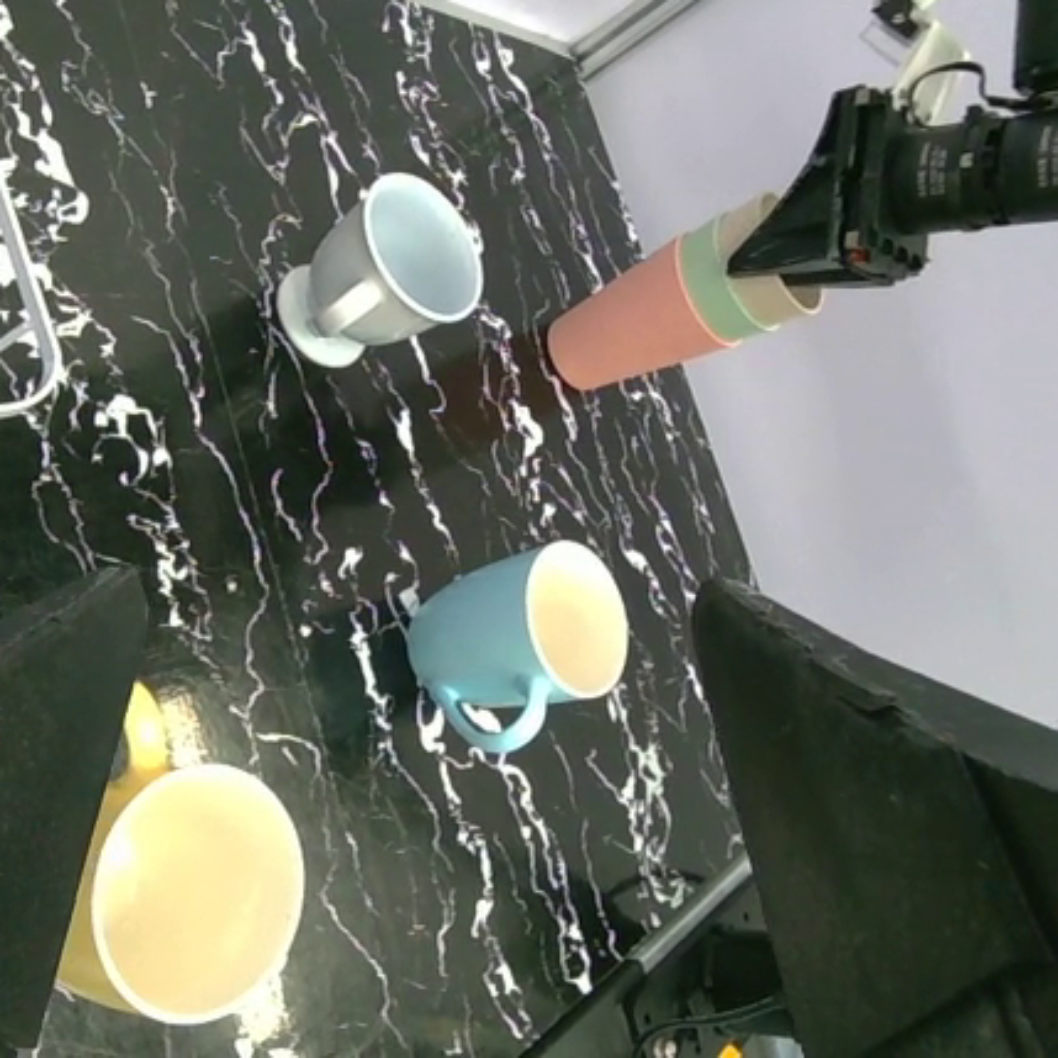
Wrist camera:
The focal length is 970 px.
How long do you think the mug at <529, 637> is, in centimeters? 11.9
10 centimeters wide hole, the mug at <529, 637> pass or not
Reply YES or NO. YES
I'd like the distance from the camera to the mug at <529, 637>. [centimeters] 47.3
